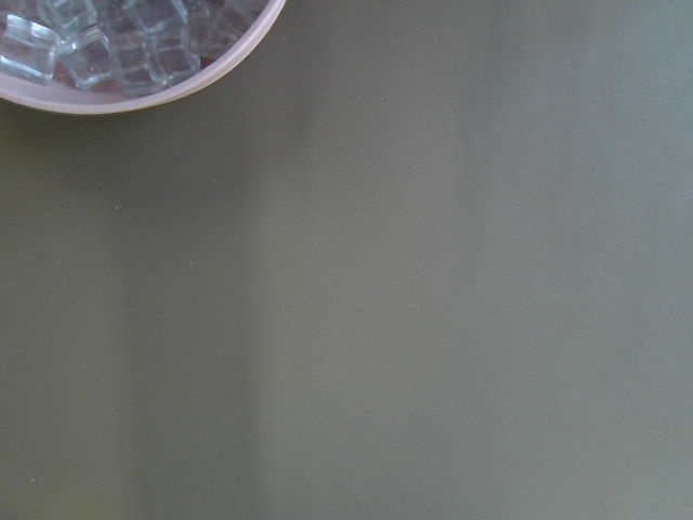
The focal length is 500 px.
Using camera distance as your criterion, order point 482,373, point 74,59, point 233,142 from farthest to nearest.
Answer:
1. point 482,373
2. point 233,142
3. point 74,59

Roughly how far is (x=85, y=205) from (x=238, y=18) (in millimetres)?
158

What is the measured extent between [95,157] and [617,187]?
1.055 feet

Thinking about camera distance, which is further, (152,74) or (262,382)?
(262,382)

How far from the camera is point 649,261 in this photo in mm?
316

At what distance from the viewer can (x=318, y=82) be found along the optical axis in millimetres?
299

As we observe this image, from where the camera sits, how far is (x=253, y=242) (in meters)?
0.316

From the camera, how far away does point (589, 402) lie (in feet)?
1.088

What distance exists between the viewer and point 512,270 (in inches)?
12.49

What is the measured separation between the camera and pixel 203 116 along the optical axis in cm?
30.3

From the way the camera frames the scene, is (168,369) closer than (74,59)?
No

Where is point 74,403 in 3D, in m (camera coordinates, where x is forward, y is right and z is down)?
(0.335, -0.183, 0.097)

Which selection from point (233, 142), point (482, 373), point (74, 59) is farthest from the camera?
point (482, 373)

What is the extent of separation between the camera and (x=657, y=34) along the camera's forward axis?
29.3cm

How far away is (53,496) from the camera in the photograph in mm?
347

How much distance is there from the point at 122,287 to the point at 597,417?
32.3 centimetres

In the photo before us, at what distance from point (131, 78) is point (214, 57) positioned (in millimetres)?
45

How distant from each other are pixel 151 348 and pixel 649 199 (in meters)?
0.330

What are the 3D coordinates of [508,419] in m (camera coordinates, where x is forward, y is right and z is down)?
(0.334, 0.107, 0.108)

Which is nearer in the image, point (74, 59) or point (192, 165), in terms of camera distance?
point (74, 59)

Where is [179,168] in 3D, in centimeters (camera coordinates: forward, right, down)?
(30.8, -10.4, -5.5)

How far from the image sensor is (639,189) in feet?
1.011

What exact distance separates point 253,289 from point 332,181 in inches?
3.37
